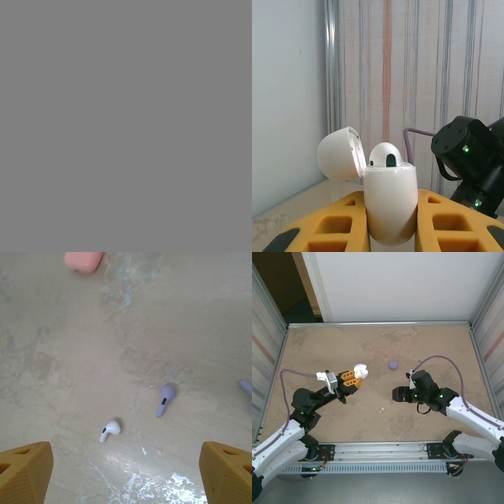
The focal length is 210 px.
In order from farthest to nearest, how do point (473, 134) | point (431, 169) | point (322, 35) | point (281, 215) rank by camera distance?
1. point (322, 35)
2. point (431, 169)
3. point (281, 215)
4. point (473, 134)

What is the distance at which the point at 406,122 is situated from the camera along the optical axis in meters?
0.822

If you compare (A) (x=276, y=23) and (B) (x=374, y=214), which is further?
(A) (x=276, y=23)

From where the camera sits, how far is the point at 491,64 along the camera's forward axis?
2.173 feet

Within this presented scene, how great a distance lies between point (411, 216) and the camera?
74 mm

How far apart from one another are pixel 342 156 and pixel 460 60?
0.724 metres

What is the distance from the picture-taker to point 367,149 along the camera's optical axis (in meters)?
0.917

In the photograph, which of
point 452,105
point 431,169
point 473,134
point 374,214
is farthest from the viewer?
point 431,169

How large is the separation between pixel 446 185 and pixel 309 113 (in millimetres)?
625

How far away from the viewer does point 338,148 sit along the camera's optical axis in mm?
83

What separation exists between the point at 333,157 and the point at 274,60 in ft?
2.597

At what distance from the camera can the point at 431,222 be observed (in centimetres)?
6.3

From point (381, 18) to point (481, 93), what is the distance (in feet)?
1.521

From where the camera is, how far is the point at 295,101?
0.853 m

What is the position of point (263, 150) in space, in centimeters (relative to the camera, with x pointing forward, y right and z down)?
(75.5, -39.3, 8.3)

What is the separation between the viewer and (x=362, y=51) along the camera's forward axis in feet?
2.834

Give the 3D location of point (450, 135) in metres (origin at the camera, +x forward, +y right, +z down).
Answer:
(0.273, 0.095, 0.013)

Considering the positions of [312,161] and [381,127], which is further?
[312,161]

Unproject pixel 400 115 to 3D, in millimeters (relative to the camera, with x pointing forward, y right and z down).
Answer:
(828, 88, -40)

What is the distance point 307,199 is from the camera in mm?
760

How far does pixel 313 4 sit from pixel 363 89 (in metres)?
0.410

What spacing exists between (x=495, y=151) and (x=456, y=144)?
65 millimetres
